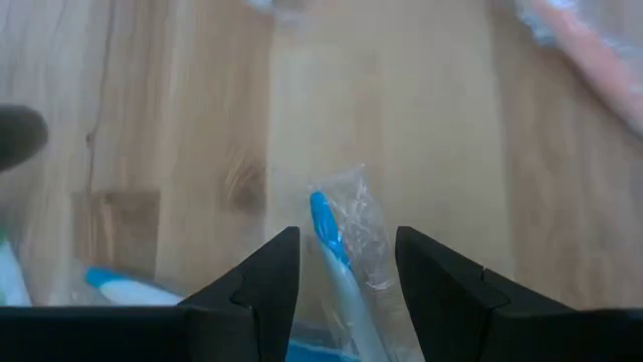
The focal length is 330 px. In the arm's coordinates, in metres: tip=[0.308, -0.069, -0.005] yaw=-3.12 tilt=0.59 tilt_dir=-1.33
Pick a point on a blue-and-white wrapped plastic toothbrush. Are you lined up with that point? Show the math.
Blue-and-white wrapped plastic toothbrush: at (335, 250)
Spot straight below the gripper: (354, 242)
Offset right in the picture ~ -0.007 m
Offset up in the picture ~ -0.003 m
Picture right, in the arm's axes = (cos(yaw), sin(yaw)) = (cos(-3.12), sin(-3.12)) = (-1.000, -0.022)
Picture up, in the arm's axes = (-sin(yaw), cos(yaw)) = (0.022, -1.000)
Move = offset right * picture right + offset up * picture up = -0.007 * (-1.000, -0.022) + (-0.003) * (0.022, -1.000) = (0.007, 0.003) m
New position = tip + move = (0.308, -0.069) + (0.007, 0.003) = (0.315, -0.066) m
Distance to move = sqrt(0.007**2 + 0.003**2) = 0.008 m
Lined up (within 0.02 m)? 0.008 < 0.02, so yes
